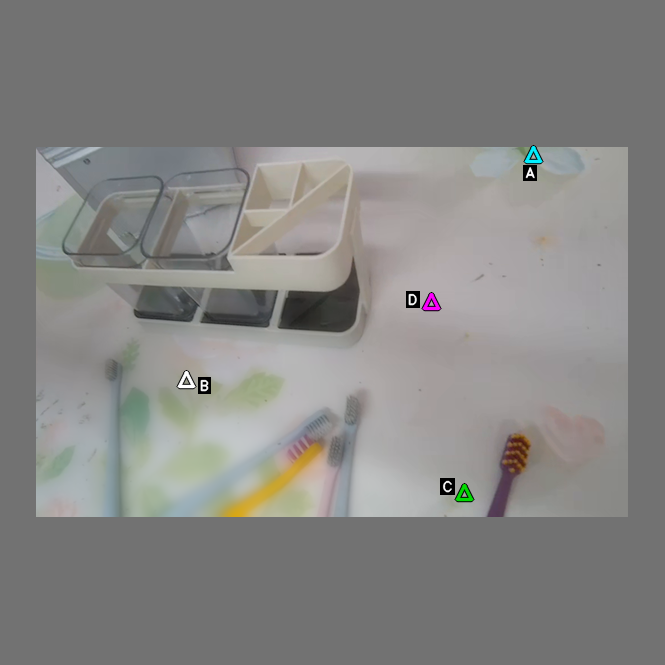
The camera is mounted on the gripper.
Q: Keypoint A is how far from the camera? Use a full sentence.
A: The distance from the camera to keypoint A is 14.9 in.
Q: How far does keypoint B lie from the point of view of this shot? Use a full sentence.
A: The distance from the camera to keypoint B is 13.3 in.
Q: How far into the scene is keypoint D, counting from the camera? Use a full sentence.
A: The camera depth at keypoint D is 13.0 in.
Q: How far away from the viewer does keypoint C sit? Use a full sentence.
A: From where the picture was taken, keypoint C is about 10.6 in away.
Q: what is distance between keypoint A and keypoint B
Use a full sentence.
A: The estimated distance from keypoint B to keypoint A is 14.8 in.
